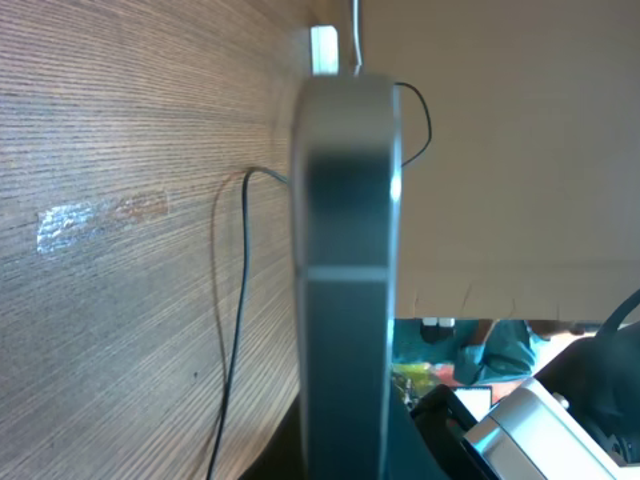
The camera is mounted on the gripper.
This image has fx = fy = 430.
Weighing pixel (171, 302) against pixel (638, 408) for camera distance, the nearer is pixel (638, 408).
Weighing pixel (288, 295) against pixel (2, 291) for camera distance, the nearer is pixel (2, 291).
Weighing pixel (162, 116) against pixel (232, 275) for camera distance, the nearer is pixel (162, 116).
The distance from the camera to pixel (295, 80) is 49.2 cm.
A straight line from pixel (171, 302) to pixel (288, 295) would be 21.4 cm long.
